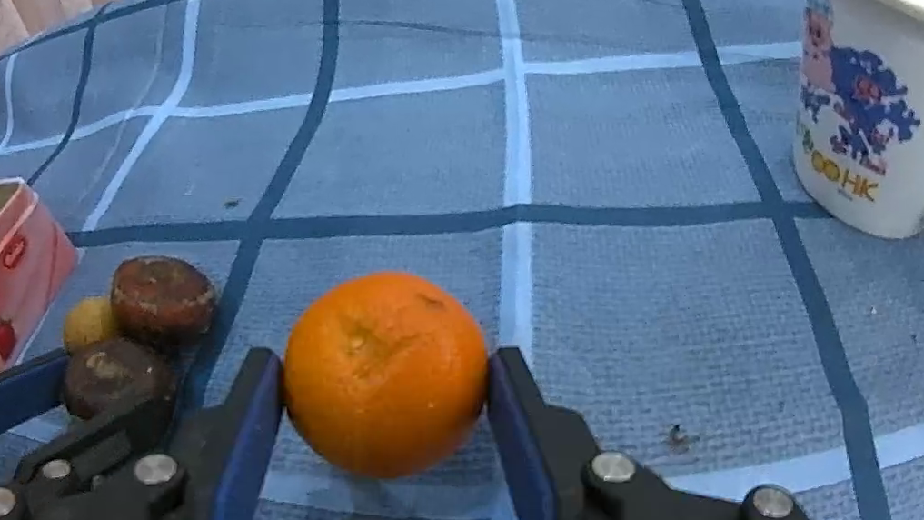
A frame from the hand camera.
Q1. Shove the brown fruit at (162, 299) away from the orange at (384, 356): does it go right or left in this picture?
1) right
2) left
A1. 2

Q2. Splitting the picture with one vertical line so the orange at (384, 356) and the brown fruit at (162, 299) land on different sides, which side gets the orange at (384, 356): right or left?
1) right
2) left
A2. 1

